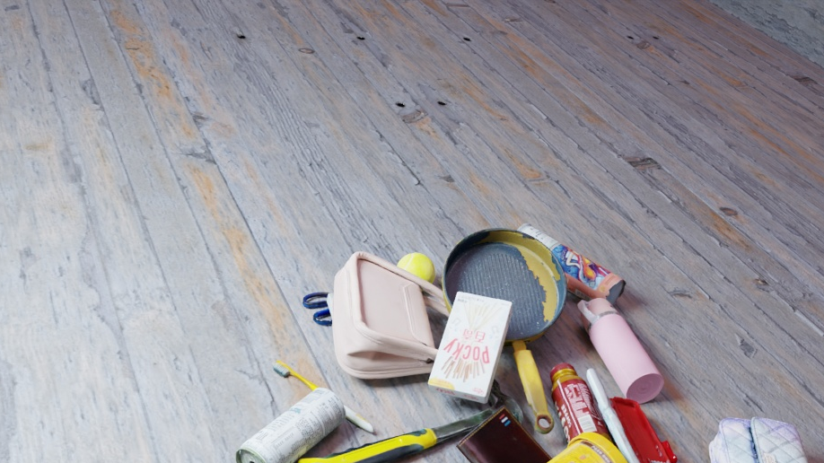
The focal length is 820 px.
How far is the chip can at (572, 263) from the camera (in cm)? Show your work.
Opposite edges: (518, 229), (623, 290)
True span parallel to the image plane ≈ 21.8 cm
Span in the image = √((623 - 518)² + (290 - 229)²) = 121 px
Distance = focal length × true span / span in the image = 820 × 21.8 / 121 = 147.7 cm
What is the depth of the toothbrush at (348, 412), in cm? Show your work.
Opposite edges: (273, 363), (375, 431)
True span parallel to the image plane ≈ 16.9 cm
Span in the image = √((375 - 273)² + (431 - 363)²) = 123 px
Distance = focal length × true span / span in the image = 820 × 16.9 / 123 = 112.7 cm
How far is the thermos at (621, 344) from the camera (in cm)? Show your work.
Opposite edges: (589, 300), (652, 400)
True span parallel to the image plane ≈ 18.9 cm
Span in the image = √((652 - 589)² + (400 - 300)²) = 118 px
Distance = focal length × true span / span in the image = 820 × 18.9 / 118 = 131.3 cm
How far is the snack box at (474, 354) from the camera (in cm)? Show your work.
Opposite edges: (484, 296), (457, 397)
True span parallel to the image plane ≈ 15.1 cm
Span in the image = √((484 - 457)² + (397 - 296)²) = 105 px
Distance = focal length × true span / span in the image = 820 × 15.1 / 105 = 117.9 cm
